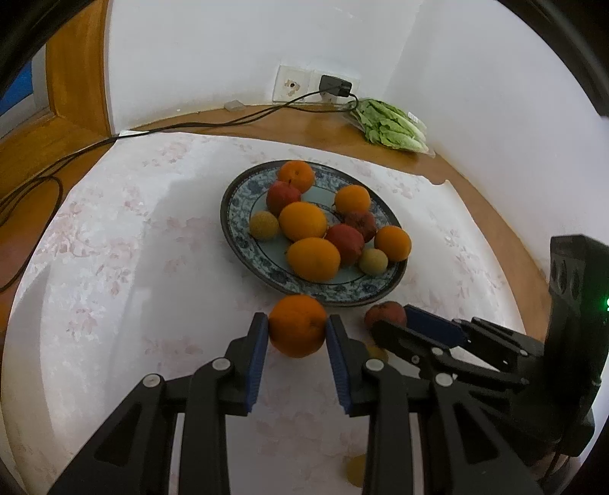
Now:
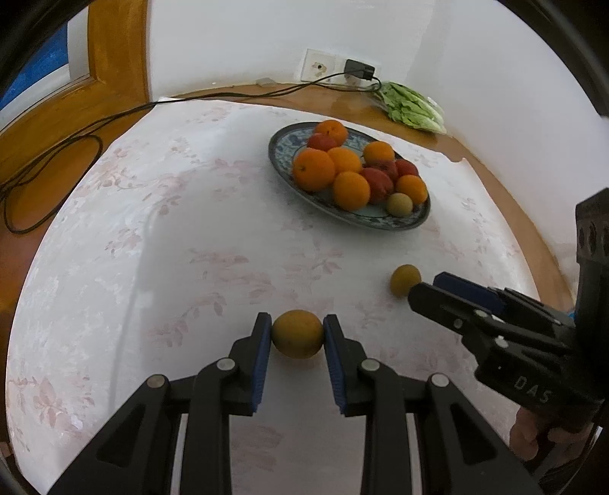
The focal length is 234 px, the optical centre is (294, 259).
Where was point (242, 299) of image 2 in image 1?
hidden
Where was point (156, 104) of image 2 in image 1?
[117, 139]
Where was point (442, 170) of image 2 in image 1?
[423, 198]
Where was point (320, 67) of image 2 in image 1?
[293, 85]
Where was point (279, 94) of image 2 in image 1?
[247, 120]
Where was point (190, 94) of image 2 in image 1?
[153, 125]
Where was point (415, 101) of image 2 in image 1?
[394, 118]
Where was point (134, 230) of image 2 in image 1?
[89, 312]
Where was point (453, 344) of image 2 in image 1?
hidden
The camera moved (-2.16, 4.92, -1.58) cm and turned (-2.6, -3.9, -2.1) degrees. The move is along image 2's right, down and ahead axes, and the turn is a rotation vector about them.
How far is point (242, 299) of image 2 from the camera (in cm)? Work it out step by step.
Same point in image 1: hidden, so can't triangulate
Depth ≈ 13.8 cm
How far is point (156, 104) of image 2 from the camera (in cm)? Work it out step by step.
Same point in image 1: (117, 139)
Lens distortion: too large to triangulate
Depth ≈ 27.4 cm
